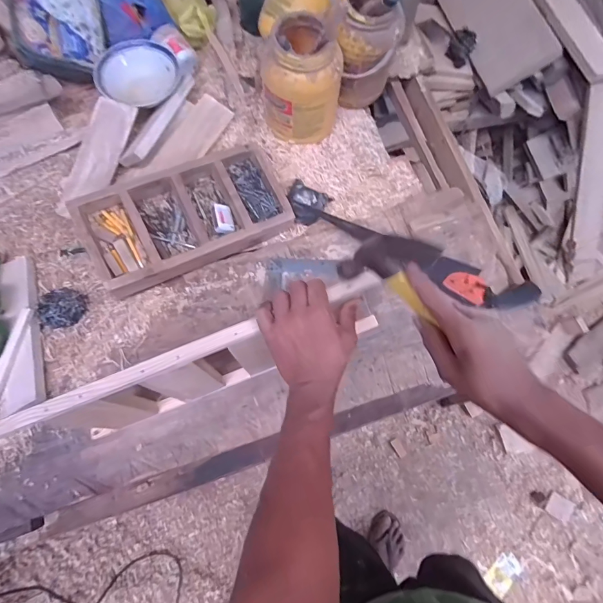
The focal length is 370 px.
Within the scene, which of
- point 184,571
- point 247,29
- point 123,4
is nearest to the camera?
point 123,4

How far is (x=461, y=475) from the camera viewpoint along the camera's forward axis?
132.7cm

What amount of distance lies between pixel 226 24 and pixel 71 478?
1.016m

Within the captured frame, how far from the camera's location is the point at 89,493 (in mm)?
626

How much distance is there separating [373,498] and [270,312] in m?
1.102

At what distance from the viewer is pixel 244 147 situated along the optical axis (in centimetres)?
75.7

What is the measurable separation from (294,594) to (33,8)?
1.032 m

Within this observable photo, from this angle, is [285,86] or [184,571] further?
[184,571]

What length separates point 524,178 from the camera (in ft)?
4.969

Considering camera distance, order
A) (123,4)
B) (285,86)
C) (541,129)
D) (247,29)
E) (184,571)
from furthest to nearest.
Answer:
(541,129), (184,571), (247,29), (123,4), (285,86)

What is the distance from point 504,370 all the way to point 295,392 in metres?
0.225

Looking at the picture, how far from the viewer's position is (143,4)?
31.22 inches

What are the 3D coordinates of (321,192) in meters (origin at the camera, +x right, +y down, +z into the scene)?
(0.044, -0.236, 0.814)

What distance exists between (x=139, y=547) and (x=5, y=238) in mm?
951

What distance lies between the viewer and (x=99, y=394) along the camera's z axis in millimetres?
448

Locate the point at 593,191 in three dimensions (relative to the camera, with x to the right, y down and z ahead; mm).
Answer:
(976, -370, 1253)

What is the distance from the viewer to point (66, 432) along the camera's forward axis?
2.111 ft

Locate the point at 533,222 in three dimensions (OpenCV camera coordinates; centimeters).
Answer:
(91.5, -31.1, 147.5)

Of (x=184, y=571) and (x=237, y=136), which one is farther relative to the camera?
(x=184, y=571)

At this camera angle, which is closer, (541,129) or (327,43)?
(327,43)

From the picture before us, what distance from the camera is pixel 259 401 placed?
2.214 feet

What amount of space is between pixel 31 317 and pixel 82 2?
0.652 meters

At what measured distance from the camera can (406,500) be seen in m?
1.298
